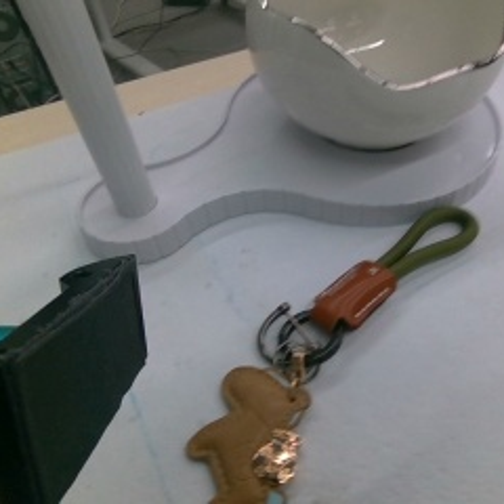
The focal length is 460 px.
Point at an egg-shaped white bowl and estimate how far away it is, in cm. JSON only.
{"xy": [320, 47], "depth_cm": 19.2}
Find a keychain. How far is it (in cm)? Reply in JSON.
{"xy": [246, 444], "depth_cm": 16.5}
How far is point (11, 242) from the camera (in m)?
0.234
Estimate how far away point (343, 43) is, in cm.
27.9
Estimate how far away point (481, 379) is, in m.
0.185
